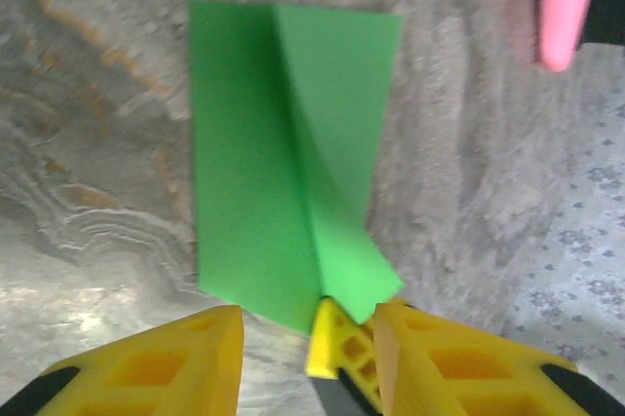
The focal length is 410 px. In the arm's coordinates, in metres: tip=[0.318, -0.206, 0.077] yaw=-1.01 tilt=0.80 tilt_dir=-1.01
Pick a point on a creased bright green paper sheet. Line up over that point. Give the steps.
Creased bright green paper sheet: at (290, 79)
Spot straight below the gripper: (171, 225)
Offset right in the image ≈ 0.052 m
Offset up in the image ≈ 0.041 m
Image right, in the arm's axes = (cos(yaw), sin(yaw)) = (cos(-1.01), sin(-1.01)) = (0.532, -0.847)
Image up, in the arm's axes = (-sin(yaw), cos(yaw)) = (0.847, 0.532)
Move = offset right * image right + offset up * image up = 0.052 * (0.532, -0.847) + 0.041 * (0.847, 0.532) = (0.062, -0.022) m
New position = tip + move = (0.318, -0.206) + (0.062, -0.022) = (0.380, -0.228) m
Distance to move = sqrt(0.062^2 + (-0.022)^2) = 0.066 m
Lined up already (within 0.02 m)? 0.066 >= 0.02, so no
